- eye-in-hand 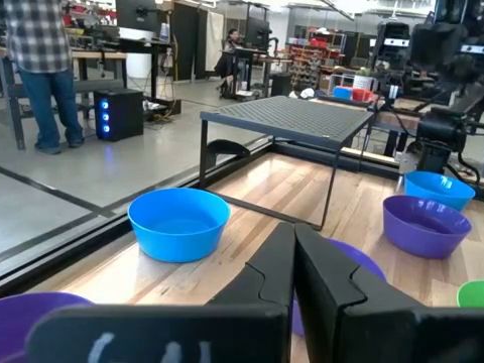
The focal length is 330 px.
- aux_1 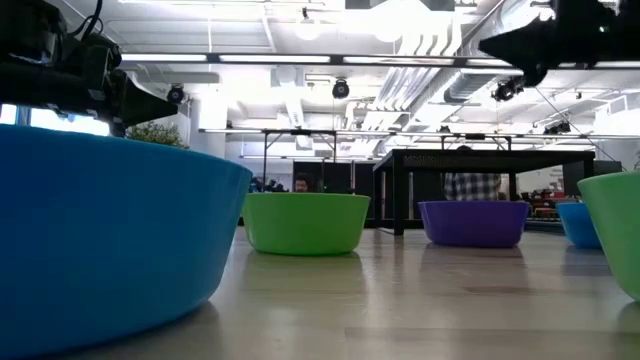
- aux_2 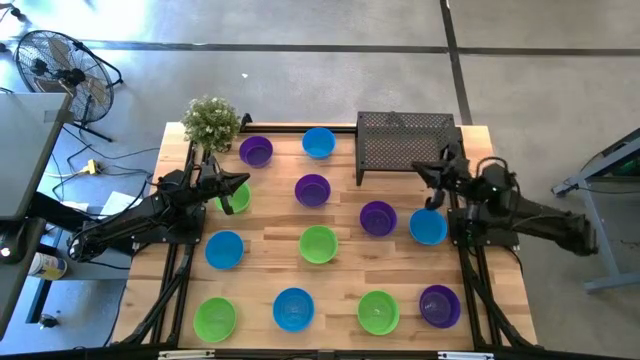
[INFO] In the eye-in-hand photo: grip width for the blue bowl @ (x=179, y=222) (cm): 9.9
